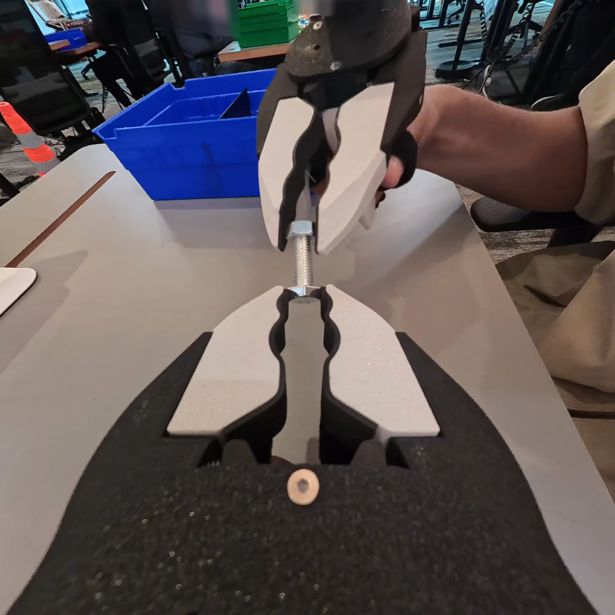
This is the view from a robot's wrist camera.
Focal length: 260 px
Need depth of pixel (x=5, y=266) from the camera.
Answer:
I'd estimate 13.7 inches.
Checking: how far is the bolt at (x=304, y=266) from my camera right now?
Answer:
Looks like 5.1 inches.
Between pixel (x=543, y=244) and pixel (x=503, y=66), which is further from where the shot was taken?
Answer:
Pixel (x=503, y=66) is farther.
